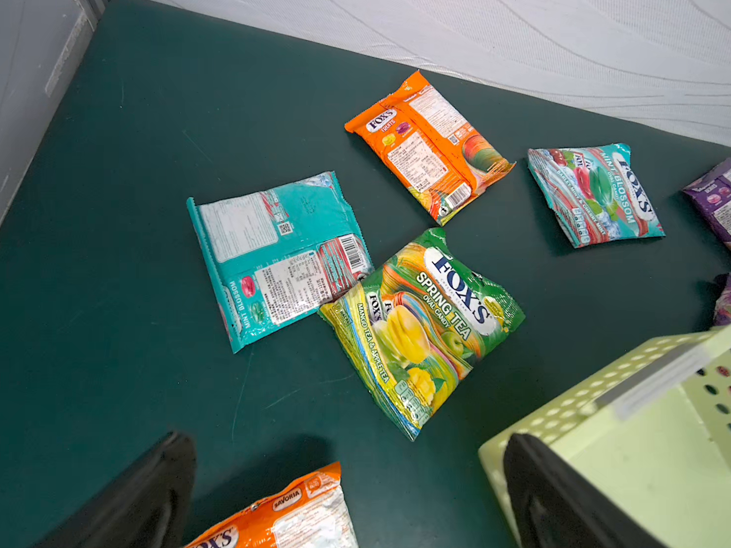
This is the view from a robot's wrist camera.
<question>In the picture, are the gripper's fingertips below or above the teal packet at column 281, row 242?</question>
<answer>below</answer>
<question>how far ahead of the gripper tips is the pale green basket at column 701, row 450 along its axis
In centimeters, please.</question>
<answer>14.5</answer>
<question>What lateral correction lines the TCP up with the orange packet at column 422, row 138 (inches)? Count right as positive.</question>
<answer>3.3</answer>
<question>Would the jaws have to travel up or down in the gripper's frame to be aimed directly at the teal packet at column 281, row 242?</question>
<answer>down</answer>
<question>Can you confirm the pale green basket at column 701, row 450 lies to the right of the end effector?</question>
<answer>yes</answer>
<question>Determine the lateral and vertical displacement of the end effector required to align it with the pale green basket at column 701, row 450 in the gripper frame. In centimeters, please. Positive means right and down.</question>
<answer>(33.7, 20.3)</answer>
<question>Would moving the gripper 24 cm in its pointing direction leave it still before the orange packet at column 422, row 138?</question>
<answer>yes</answer>
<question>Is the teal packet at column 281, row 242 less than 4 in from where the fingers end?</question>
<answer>no</answer>
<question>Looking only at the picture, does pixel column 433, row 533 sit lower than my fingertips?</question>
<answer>yes</answer>
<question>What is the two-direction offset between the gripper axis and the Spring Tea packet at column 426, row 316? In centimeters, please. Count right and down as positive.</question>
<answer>(7.2, 9.5)</answer>
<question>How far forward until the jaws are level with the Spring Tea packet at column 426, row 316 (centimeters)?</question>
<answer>19.8</answer>
